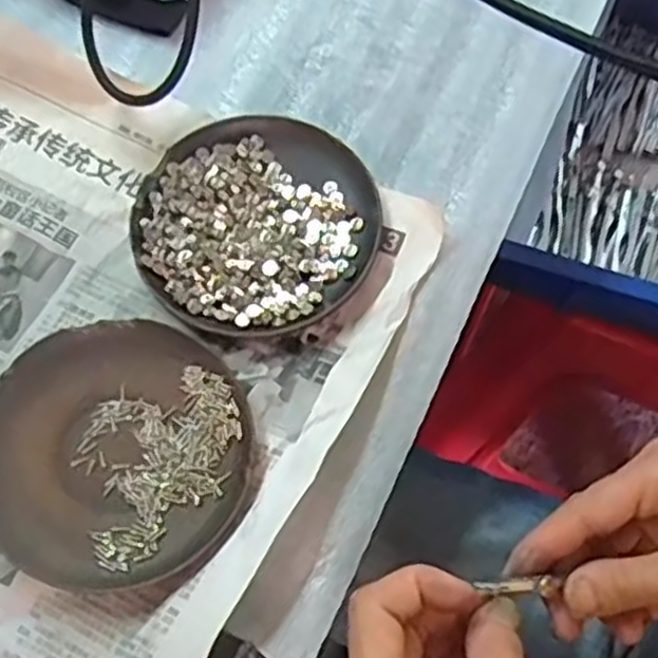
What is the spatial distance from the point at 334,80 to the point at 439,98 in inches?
2.26

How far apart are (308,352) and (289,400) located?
0.025 meters

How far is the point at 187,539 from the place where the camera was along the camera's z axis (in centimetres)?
33.5

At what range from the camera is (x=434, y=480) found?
1.361 ft

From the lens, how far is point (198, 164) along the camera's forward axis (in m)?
0.403

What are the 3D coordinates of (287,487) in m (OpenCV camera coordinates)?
(-0.018, 0.067, 0.341)

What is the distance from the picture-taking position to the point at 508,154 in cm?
41.7

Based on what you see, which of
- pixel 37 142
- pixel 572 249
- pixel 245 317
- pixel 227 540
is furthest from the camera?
pixel 572 249

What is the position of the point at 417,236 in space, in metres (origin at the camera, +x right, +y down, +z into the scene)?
(0.042, -0.044, 0.388)

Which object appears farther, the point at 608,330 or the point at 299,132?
the point at 608,330

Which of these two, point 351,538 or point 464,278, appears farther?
point 464,278

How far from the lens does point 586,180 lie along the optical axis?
0.575 meters

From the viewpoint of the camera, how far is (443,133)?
1.400 feet

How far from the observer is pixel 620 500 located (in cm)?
31.6

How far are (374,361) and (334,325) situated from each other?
0.029m

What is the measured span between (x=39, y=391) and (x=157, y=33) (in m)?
0.216

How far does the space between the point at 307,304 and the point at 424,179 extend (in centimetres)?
9.7

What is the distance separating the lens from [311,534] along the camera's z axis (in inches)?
13.55

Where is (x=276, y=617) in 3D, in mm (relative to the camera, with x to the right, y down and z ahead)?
(-22, 121, 335)

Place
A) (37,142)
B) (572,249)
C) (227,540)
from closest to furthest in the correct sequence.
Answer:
(227,540) → (37,142) → (572,249)

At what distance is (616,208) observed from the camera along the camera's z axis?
56.9cm

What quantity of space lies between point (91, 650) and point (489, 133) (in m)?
0.311
